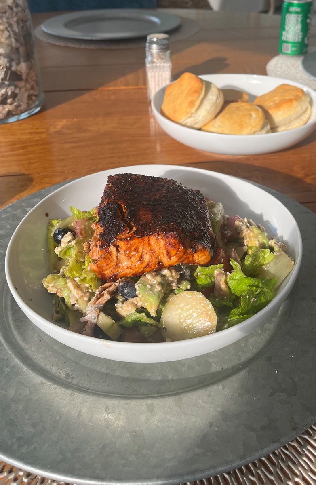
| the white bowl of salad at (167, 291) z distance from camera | 51.4 centimetres |
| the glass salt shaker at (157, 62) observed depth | 84.3 centimetres |
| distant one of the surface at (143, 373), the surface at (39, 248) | the surface at (39, 248) |
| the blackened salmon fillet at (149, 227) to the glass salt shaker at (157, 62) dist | 39.9 centimetres |
